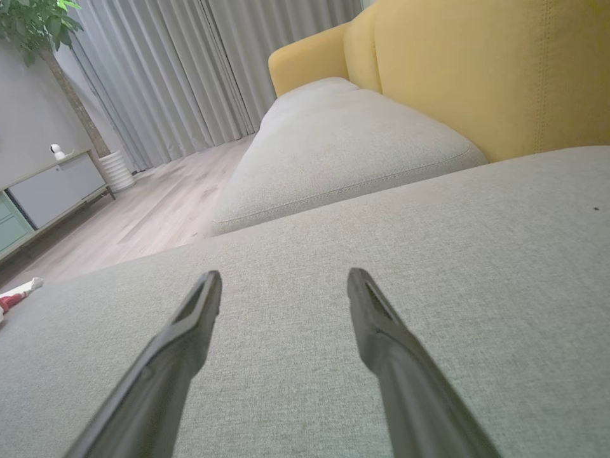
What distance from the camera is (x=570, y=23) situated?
441 mm

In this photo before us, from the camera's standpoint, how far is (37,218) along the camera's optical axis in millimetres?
2011

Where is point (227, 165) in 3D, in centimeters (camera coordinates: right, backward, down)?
(-66.2, -265.9, -54.0)

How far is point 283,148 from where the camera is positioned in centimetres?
82.2

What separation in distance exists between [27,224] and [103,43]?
237.1 cm

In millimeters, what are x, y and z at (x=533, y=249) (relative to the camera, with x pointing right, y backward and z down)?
(172, -246, 16)

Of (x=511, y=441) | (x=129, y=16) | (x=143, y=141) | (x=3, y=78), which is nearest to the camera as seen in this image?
(x=511, y=441)

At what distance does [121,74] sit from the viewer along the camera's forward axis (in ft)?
11.160

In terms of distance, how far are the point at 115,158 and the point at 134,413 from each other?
3585mm

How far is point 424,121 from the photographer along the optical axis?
0.729 metres

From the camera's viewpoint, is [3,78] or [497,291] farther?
[3,78]

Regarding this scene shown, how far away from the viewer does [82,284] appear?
44.0cm

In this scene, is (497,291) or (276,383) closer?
(276,383)

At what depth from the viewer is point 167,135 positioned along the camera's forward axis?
3.700m

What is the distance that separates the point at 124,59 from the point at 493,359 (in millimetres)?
4228

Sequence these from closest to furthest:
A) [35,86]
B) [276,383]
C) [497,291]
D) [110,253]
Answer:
[276,383] → [497,291] → [110,253] → [35,86]

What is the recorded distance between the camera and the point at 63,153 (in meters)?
2.551

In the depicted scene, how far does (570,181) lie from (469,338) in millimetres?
237

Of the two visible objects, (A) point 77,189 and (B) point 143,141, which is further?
(B) point 143,141

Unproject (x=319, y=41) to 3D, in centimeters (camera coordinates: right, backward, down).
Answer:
(10.4, -250.4, -143.0)

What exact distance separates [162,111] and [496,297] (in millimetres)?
4053

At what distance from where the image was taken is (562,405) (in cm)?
15.0

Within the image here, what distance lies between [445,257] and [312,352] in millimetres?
134
